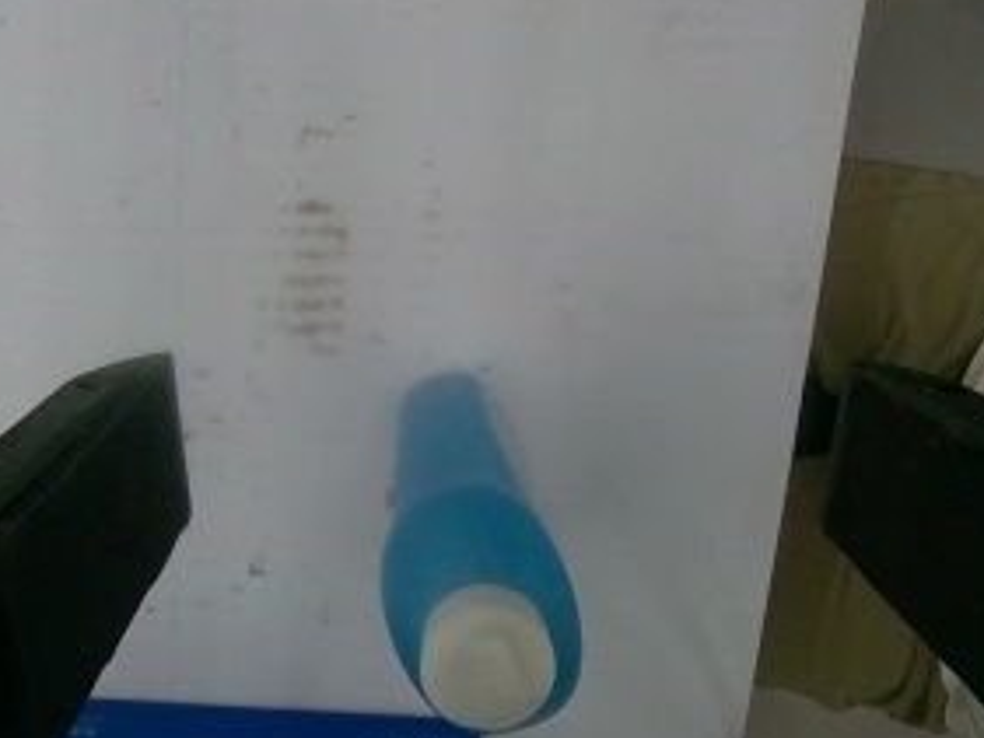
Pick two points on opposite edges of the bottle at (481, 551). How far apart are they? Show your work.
Real size ≈ 4.7 cm
Edge pixels: (382, 597), (541, 524)
Size in pixels = √((541 − 382)² + (597 − 524)²) = 175 px
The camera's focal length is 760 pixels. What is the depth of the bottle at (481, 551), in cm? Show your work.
Depth = focal length × real size ÷ size in pixels = 760 × 4.7 ÷ 175 = 20.4 cm
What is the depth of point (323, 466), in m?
0.37
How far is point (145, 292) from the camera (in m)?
0.35
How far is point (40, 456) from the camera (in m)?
0.07
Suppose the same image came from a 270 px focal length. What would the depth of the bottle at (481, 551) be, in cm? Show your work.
Depth = focal length × real size ÷ size in pixels = 270 × 4.7 ÷ 175 = 7.3 cm
